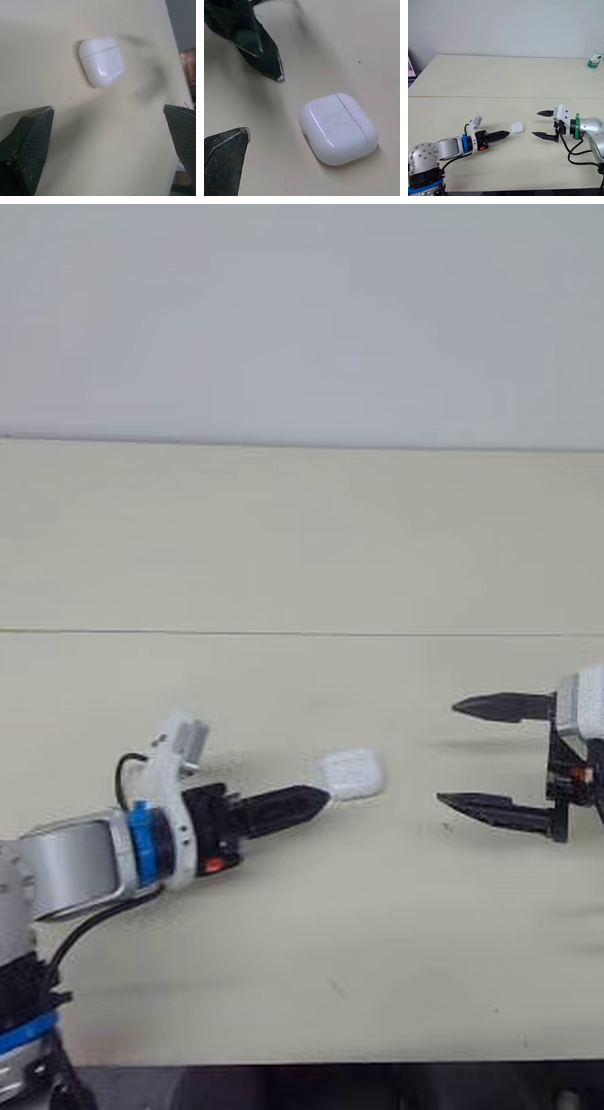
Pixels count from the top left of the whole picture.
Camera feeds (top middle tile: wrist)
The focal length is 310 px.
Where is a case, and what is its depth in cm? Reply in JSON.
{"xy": [338, 128], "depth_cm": 21.6}
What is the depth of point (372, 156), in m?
0.22
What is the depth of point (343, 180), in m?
0.20
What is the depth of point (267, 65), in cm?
26.5
